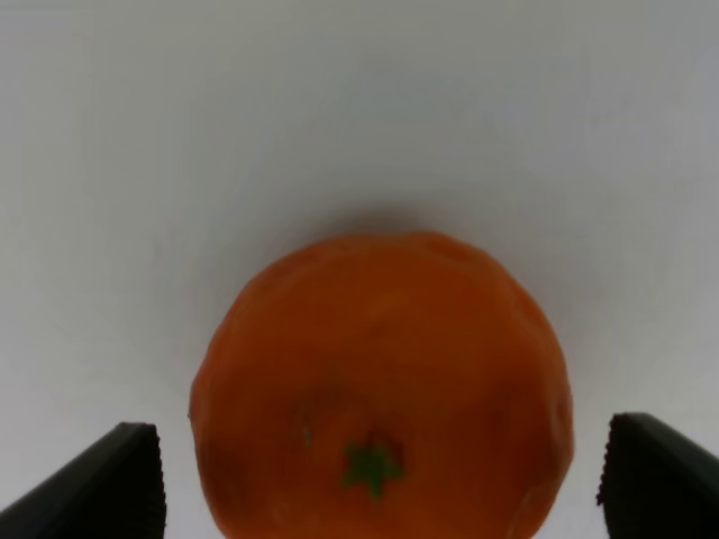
distance camera to the spot at (551,364):
15.2 centimetres
the tangerine @ (382,387) distance to camera:
12.9 centimetres
Euclidean the spot at (164,161)–the tangerine @ (382,387):
8.5 centimetres
the spot at (429,179) depth (from camera):
17.3 centimetres
Euclidean distance the spot at (57,200) to the spot at (551,364):
12.7 centimetres
depth margin the spot at (578,163) over the spot at (415,362):
4.0 centimetres
the spot at (164,161) camera depth:
17.3 centimetres
the spot at (175,352) distance from lens:
18.2 centimetres
